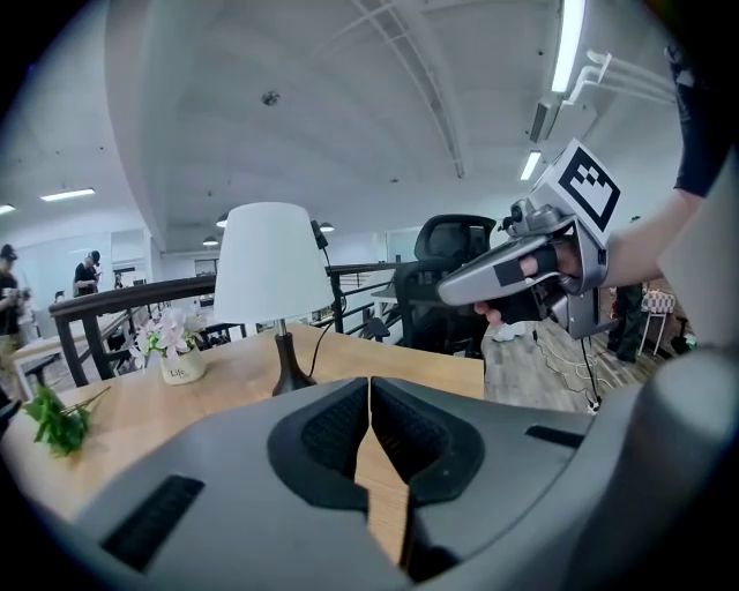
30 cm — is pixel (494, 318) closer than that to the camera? Yes
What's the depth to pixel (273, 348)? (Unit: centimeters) 56.9 cm
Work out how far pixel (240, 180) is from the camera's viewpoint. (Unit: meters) 3.462 m
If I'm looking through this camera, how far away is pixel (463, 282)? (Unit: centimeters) 14.5 cm
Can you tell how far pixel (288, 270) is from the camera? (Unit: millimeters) 243 mm
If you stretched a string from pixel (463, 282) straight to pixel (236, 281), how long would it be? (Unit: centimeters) 28.1 cm
